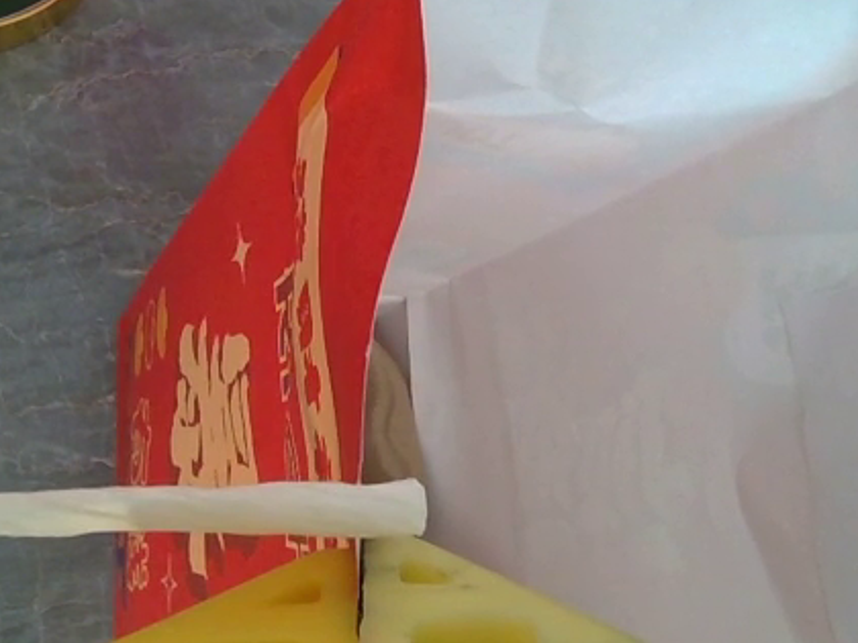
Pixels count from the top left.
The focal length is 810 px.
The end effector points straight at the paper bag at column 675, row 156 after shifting 6.7 centimeters right and 1.9 centimeters up.
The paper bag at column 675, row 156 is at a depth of 18.0 centimeters.
